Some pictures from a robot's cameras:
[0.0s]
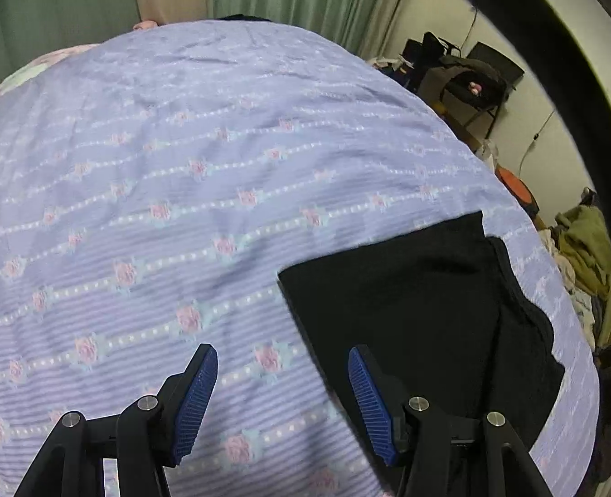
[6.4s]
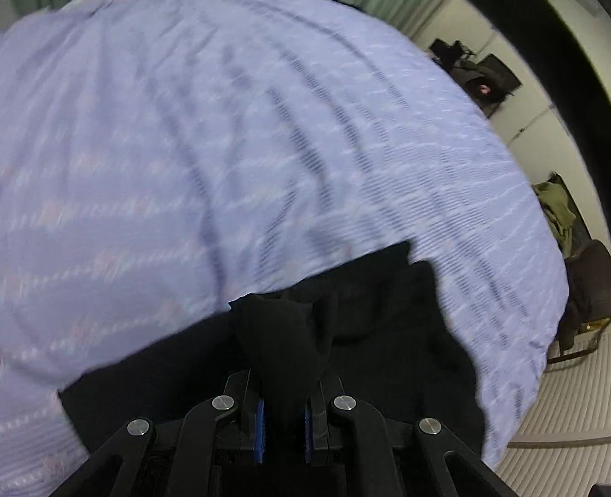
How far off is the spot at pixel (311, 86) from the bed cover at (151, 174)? about 0.353 meters
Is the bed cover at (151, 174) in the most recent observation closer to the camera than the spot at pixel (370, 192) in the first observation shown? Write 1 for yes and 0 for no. 1
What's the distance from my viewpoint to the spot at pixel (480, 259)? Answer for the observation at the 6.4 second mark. about 0.468 meters
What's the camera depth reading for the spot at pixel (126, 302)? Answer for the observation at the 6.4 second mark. about 0.204 meters
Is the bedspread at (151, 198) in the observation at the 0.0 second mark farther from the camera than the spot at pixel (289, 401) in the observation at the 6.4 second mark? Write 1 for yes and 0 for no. 1
